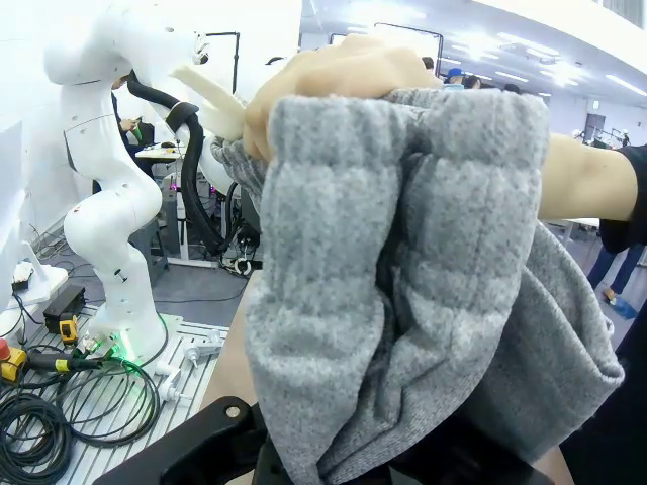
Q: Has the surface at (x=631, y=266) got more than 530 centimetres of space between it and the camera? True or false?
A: False.
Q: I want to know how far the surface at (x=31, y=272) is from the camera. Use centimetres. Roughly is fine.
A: 81 centimetres.
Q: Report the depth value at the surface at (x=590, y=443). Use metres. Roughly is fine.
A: 0.41 metres.
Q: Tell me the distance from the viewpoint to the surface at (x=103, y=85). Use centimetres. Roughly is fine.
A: 58 centimetres.
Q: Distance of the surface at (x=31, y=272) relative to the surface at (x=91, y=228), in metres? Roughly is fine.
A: 0.51 metres.
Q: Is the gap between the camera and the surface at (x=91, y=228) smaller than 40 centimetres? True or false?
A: False.
